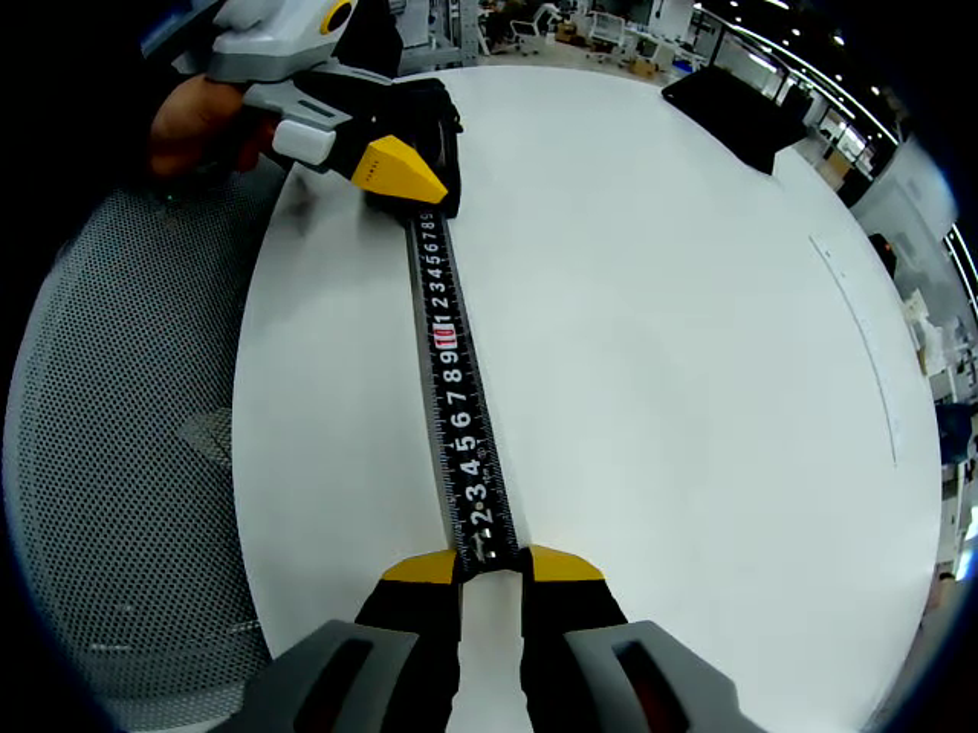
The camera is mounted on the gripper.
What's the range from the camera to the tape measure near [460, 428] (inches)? roughly 4.9 in
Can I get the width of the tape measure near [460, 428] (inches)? roughly 0.9 in
